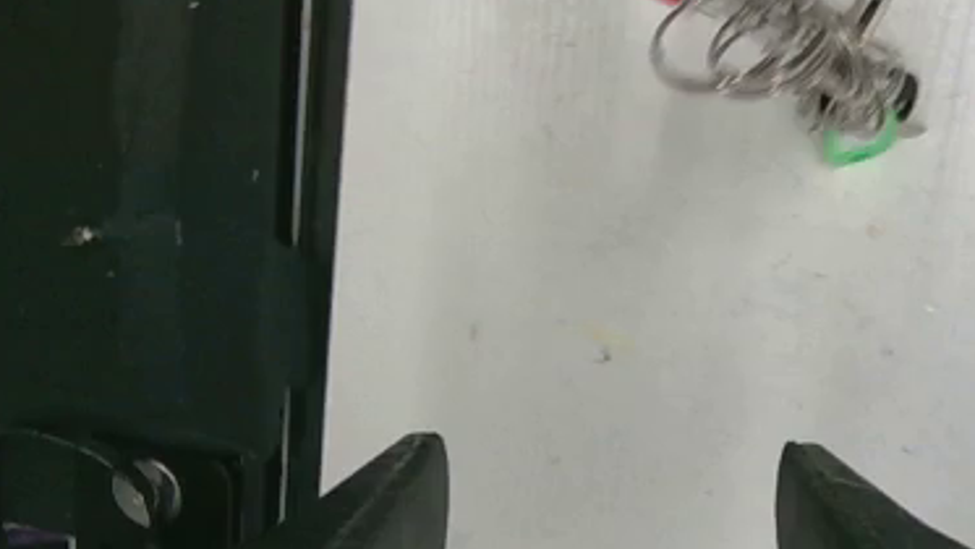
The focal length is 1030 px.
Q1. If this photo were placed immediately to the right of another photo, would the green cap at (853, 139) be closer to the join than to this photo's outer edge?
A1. no

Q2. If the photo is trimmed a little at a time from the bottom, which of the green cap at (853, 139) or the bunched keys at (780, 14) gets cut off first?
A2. the green cap

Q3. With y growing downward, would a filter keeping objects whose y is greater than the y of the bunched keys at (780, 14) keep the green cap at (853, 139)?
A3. yes

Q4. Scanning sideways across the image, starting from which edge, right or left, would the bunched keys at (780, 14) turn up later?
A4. left

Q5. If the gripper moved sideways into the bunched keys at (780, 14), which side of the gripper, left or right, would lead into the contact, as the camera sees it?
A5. right

